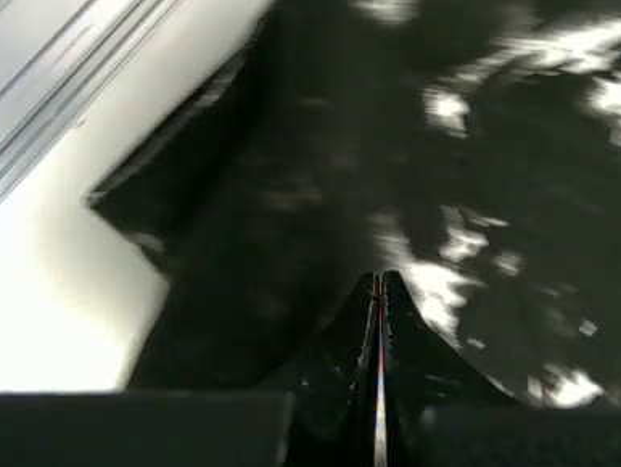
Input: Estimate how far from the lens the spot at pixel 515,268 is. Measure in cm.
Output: Approximately 20.6 cm
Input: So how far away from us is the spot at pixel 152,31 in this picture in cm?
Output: Approximately 19.8 cm
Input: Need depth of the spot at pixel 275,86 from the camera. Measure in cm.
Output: Approximately 15.7 cm
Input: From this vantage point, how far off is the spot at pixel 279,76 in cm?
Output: Approximately 15.8 cm
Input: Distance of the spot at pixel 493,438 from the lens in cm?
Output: Approximately 3.2 cm
